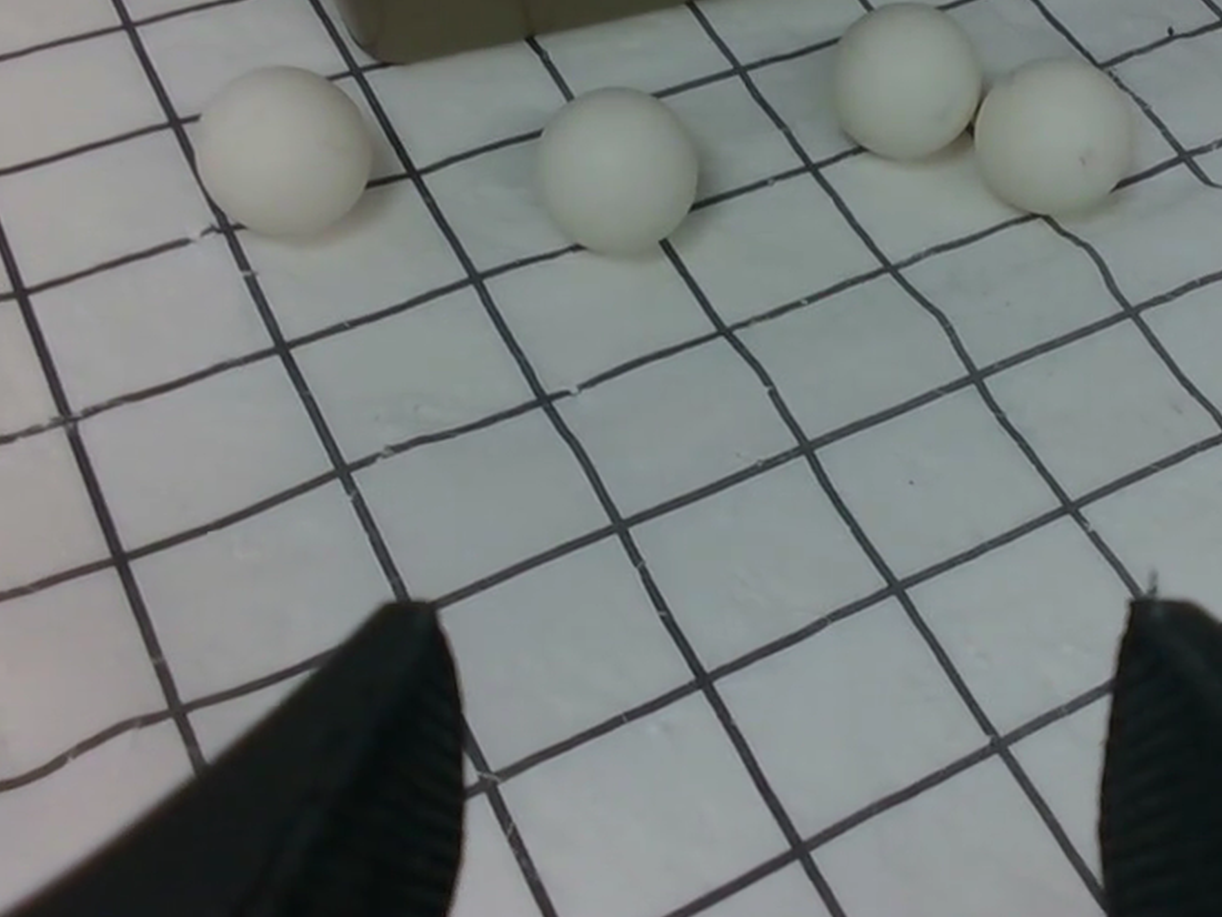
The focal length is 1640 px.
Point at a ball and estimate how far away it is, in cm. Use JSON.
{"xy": [611, 150], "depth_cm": 39.7}
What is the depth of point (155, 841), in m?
0.083
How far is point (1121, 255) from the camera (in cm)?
43.8
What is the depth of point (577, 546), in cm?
36.4
